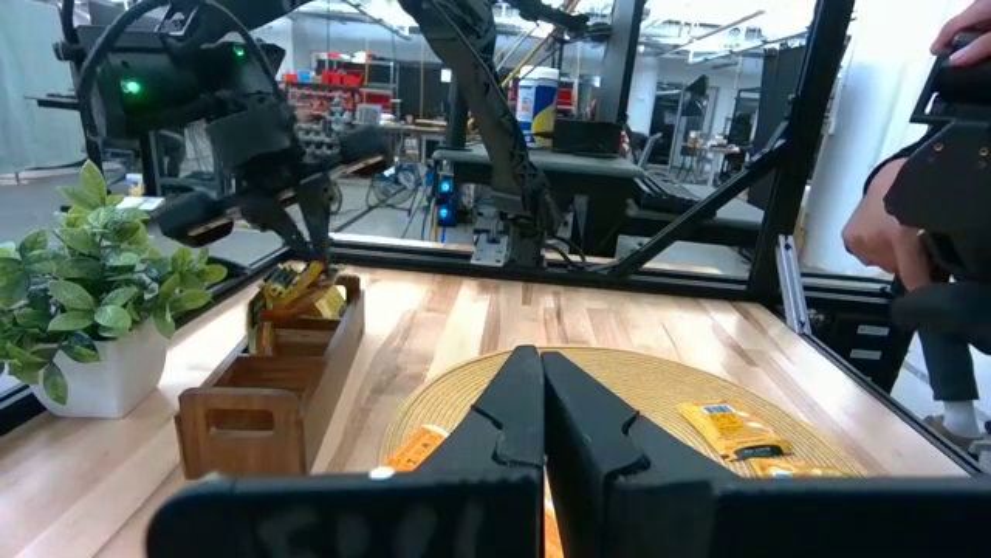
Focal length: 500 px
depth from camera for the wooden box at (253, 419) Answer: 32.2 centimeters
Does reaching the wooden box mean moving the hand left or right? Answer: left
